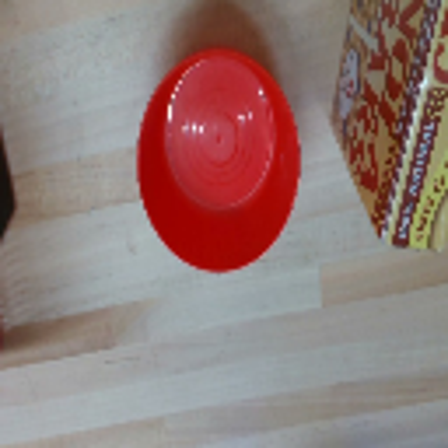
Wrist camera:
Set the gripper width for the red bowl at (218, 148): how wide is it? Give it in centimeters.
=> 10.5
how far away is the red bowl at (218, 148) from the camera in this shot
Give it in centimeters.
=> 31.3
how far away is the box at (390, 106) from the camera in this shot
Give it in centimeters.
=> 21.4
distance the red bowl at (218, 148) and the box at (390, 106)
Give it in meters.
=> 0.130
